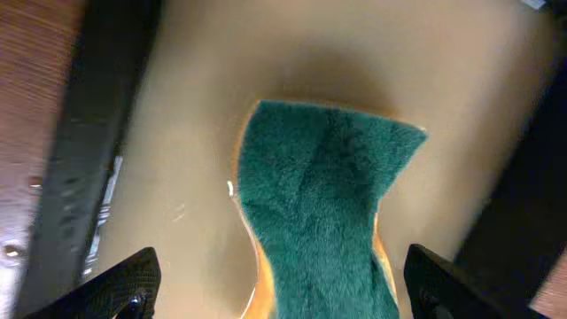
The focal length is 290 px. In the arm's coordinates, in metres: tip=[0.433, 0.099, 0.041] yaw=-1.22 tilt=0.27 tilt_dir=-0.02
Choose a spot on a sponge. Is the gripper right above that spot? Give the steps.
Sponge: pixel (323, 158)
Where the gripper would land: (277, 235)
Offset right in the image ~ 0.018 m
Offset up in the image ~ 0.031 m
Image right, in the arm's axes = (cos(yaw), sin(yaw)) = (cos(-1.22), sin(-1.22)) = (0.344, -0.939)
Image up, in the arm's axes = (-sin(yaw), cos(yaw)) = (0.939, 0.344)
Move = offset right * image right + offset up * image up = 0.018 * (0.344, -0.939) + 0.031 * (0.939, 0.344) = (0.035, -0.006) m
New position = tip + move = (0.433, 0.099) + (0.035, -0.006) = (0.468, 0.093) m
Length of the move = sqrt(0.035**2 + (-0.006)**2) = 0.036 m
Lined up (within 0.02 m)? 0.036 >= 0.02, so no
